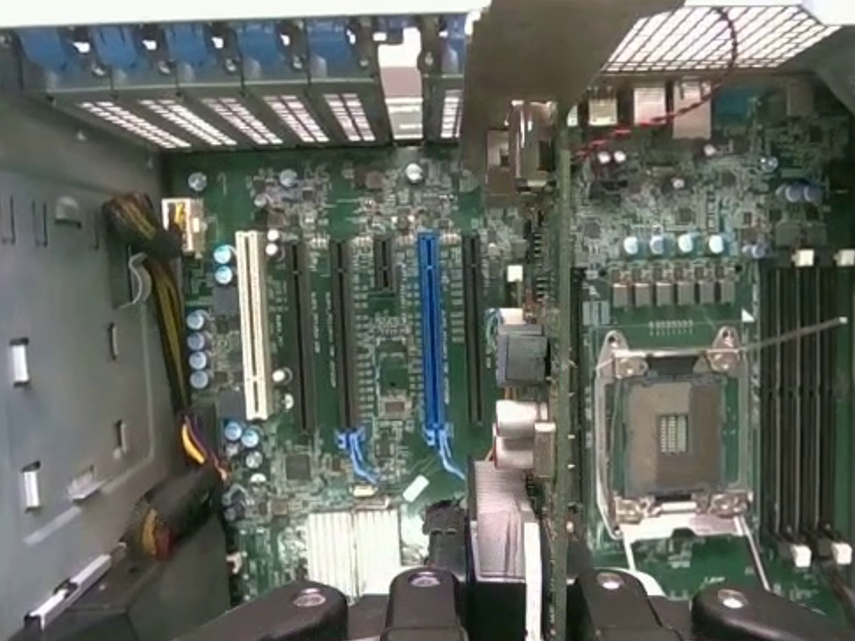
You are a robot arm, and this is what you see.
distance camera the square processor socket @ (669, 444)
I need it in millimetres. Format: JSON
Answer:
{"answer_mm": 336}
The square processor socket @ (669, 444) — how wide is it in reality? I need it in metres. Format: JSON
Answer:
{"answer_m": 0.049}
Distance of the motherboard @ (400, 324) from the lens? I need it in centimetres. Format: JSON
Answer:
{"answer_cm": 32.7}
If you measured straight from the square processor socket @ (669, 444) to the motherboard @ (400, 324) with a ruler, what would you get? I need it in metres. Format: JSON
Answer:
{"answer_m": 0.142}
